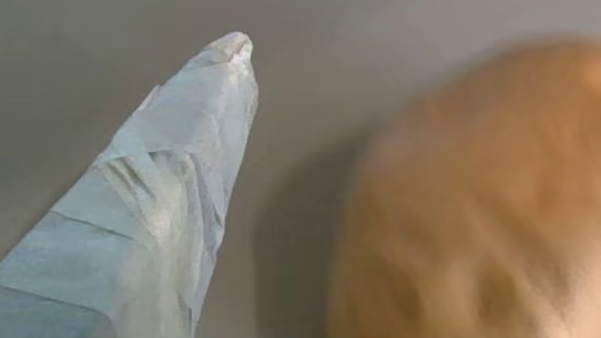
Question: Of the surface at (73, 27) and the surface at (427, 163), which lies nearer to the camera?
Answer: the surface at (427, 163)

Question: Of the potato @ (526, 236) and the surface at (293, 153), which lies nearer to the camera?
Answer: the potato @ (526, 236)

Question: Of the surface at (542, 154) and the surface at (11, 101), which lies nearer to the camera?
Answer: the surface at (542, 154)

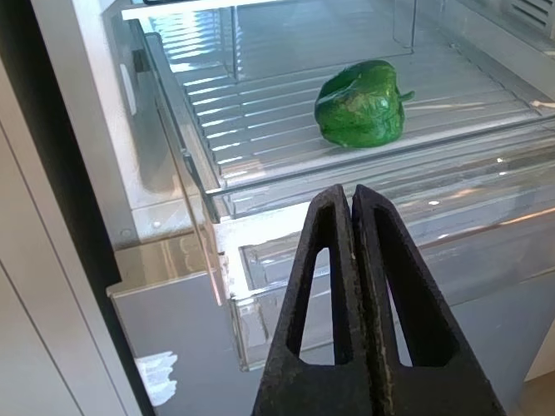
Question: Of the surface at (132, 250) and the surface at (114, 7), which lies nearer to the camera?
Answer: the surface at (114, 7)

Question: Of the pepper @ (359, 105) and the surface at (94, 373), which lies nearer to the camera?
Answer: the pepper @ (359, 105)

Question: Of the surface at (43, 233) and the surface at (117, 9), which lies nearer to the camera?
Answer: the surface at (117, 9)

